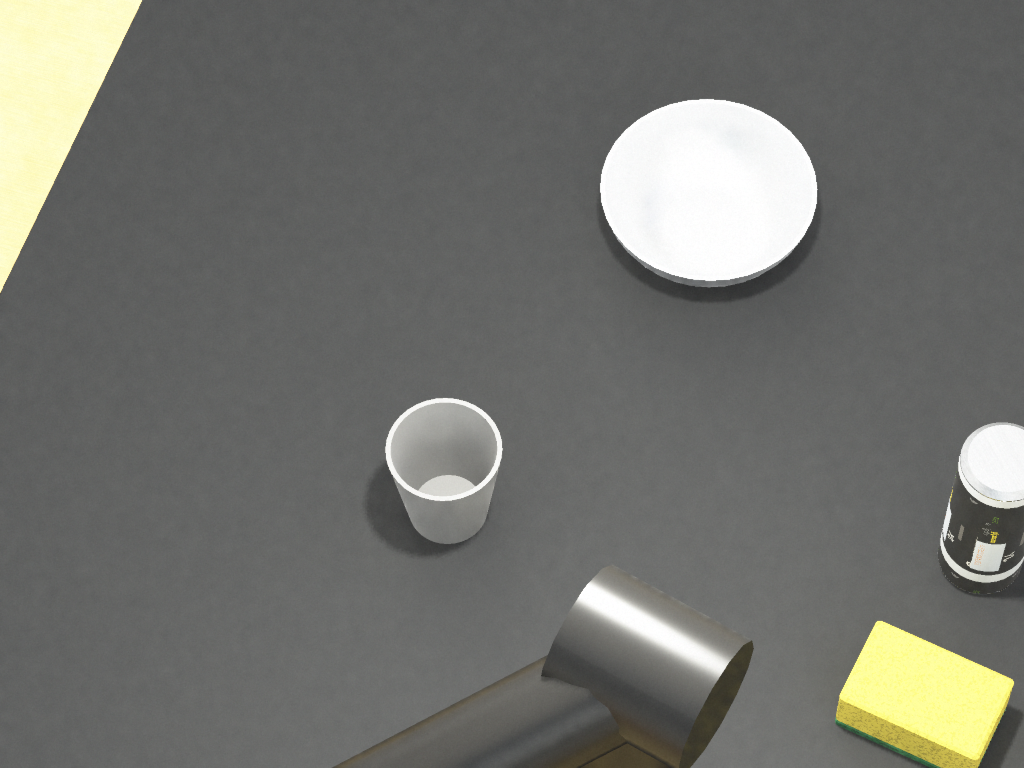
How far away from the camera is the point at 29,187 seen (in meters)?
3.015

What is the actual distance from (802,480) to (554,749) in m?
0.634

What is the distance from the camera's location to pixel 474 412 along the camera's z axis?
6.187 ft

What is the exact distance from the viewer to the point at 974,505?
181.0cm

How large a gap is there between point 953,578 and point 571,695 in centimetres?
61.2

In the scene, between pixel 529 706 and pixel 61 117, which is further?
pixel 61 117

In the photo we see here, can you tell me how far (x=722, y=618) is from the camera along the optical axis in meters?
1.899

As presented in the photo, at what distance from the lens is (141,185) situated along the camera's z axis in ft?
6.779

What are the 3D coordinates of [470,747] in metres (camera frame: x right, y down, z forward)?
(-0.018, 0.160, 1.344)

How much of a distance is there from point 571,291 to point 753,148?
159 millimetres

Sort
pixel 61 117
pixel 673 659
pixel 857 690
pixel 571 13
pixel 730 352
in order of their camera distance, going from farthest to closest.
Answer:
1. pixel 61 117
2. pixel 571 13
3. pixel 730 352
4. pixel 857 690
5. pixel 673 659

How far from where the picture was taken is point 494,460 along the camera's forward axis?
1.883m

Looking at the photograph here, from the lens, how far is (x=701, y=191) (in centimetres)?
205.2

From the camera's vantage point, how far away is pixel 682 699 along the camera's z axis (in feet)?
4.337

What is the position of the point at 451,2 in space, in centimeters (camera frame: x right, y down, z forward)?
(-4.2, -26.8, 213.9)

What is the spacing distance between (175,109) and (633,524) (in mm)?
447

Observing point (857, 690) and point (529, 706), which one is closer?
point (529, 706)
